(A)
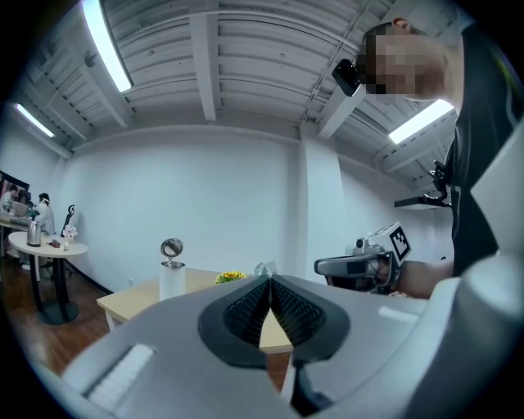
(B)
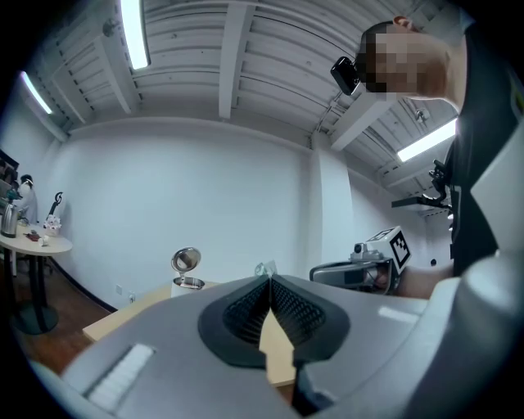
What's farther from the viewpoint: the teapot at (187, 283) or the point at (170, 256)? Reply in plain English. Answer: Probably the point at (170, 256).
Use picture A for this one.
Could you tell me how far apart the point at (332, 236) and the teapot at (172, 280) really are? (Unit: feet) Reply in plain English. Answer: Around 4.4 ft.
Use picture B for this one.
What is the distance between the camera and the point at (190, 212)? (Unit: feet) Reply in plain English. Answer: About 3.6 ft.
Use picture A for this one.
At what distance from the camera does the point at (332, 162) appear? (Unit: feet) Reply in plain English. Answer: Close to 4.5 ft.
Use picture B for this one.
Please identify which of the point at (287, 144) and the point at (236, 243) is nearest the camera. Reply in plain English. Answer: That would be the point at (236, 243).
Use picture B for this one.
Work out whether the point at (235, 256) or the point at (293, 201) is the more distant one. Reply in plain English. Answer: The point at (293, 201), by depth.
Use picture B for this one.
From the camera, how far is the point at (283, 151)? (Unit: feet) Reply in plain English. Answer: It's 5.0 ft away.
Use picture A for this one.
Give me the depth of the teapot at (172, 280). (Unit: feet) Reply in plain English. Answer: Close to 1.4 ft.
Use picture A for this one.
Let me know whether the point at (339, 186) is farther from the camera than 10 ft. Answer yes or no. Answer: no
